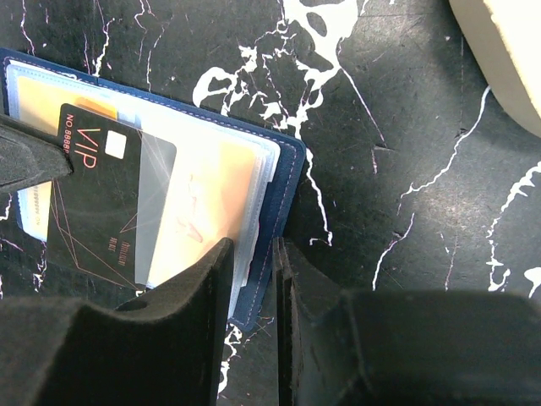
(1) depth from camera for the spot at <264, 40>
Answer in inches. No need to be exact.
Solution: 5 inches.
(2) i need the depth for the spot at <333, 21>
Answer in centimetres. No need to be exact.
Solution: 12 centimetres.
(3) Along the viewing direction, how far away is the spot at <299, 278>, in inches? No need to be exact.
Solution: 4 inches.
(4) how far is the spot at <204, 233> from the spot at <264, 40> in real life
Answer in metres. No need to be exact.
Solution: 0.09 metres.
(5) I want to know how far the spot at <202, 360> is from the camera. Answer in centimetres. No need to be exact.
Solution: 7 centimetres.
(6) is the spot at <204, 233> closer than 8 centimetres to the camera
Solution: No.
